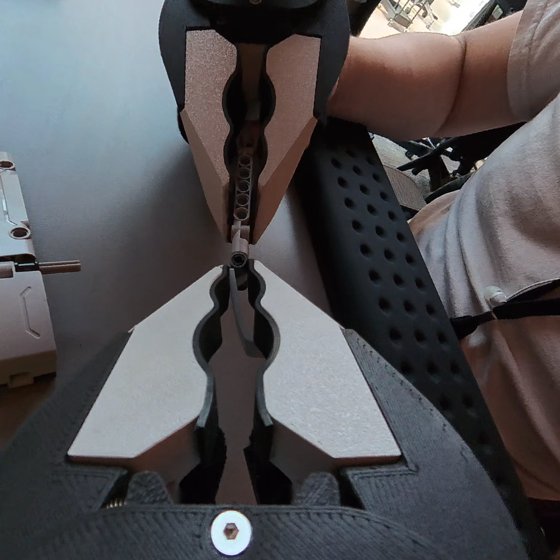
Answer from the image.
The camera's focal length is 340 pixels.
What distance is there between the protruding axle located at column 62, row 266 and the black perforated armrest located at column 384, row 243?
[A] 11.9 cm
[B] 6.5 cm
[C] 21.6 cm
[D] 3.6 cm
C
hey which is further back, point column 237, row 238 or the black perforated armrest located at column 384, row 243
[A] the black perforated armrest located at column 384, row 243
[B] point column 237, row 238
A
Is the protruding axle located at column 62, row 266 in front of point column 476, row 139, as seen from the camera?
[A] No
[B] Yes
B
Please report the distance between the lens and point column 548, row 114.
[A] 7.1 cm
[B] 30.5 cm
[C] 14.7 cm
B
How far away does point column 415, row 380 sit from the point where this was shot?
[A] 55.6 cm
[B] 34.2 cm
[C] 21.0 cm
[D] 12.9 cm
C
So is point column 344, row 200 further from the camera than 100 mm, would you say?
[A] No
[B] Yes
B
